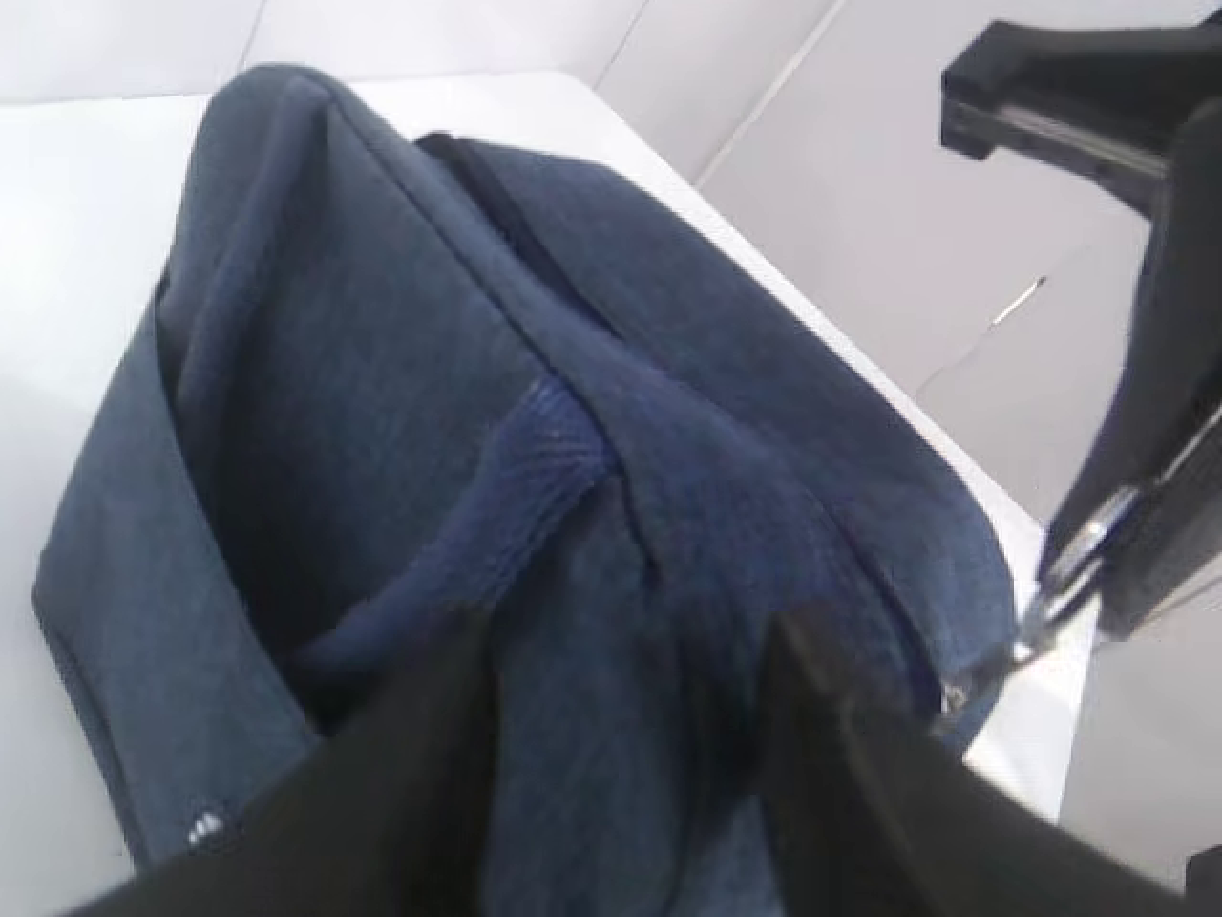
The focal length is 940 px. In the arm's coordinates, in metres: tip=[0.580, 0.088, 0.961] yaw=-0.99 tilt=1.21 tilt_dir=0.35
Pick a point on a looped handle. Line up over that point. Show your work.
Looped handle: at (518, 480)
Going straight down, the gripper lands at: (629, 674)
Gap right in the image: about -0.018 m
Gap up in the image: about 0.024 m
Image right, in the arm's axes = (cos(yaw), sin(yaw)) = (cos(-0.99), sin(-0.99)) = (0.549, -0.836)
Image up, in the arm's axes = (-sin(yaw), cos(yaw)) = (0.836, 0.549)
Move = gap right * image right + gap up * image up = -0.018 * (0.549, -0.836) + 0.024 * (0.836, 0.549) = (0.010, 0.028) m
Target = tip + move = (0.580, 0.088) + (0.010, 0.028) = (0.590, 0.116) m
Length of the move = sqrt(0.010^2 + 0.028^2) = 0.030 m
Lined up before moving (within 0.02 m)? 0.030 >= 0.02, so no
